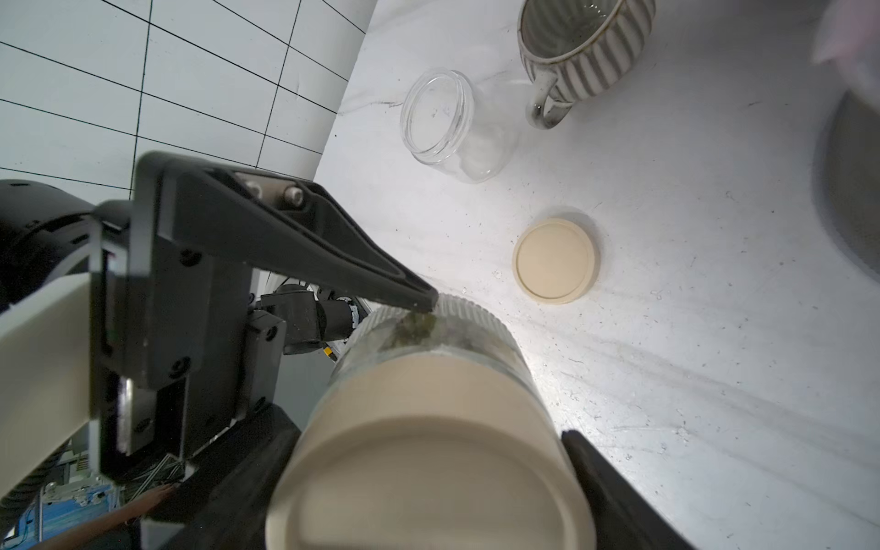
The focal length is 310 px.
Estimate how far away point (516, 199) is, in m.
0.345
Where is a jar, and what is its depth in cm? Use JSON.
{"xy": [456, 132], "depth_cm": 29.7}
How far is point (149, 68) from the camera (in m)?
0.427
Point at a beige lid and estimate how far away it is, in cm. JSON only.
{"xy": [554, 253], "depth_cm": 30.1}
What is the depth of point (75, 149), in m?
0.428
